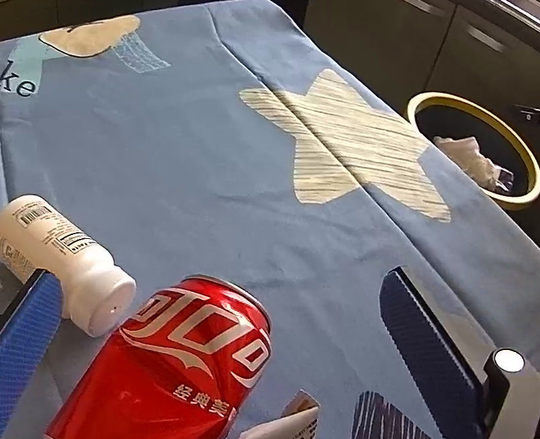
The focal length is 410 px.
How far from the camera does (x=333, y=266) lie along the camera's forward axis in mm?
281

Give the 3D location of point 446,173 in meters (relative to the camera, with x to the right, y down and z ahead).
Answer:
(0.175, -0.040, 0.380)

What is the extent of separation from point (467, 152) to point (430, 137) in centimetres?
8.6

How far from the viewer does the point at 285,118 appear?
379 millimetres

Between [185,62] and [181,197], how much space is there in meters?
0.196

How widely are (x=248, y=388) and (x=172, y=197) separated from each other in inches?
6.49

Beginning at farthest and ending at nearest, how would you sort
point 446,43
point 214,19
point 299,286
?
1. point 446,43
2. point 214,19
3. point 299,286

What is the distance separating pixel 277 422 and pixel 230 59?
38.5 cm

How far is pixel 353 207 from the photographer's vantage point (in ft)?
1.060

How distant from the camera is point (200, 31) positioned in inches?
17.63

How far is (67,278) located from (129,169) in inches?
5.21

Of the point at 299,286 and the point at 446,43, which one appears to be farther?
the point at 446,43

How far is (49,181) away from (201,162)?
0.119 m

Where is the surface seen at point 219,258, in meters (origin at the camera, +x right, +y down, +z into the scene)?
(-0.032, 0.026, 0.266)

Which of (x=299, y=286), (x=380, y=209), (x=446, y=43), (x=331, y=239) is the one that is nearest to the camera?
(x=299, y=286)

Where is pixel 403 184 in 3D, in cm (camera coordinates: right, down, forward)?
(12.0, -2.9, 35.5)

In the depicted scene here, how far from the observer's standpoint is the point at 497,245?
1.080 ft

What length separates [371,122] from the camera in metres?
0.412

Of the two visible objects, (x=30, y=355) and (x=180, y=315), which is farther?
(x=180, y=315)

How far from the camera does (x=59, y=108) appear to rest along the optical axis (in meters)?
0.325

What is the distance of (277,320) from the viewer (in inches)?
9.68

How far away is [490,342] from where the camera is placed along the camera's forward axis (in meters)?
0.261

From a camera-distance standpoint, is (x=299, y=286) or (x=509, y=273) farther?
(x=509, y=273)
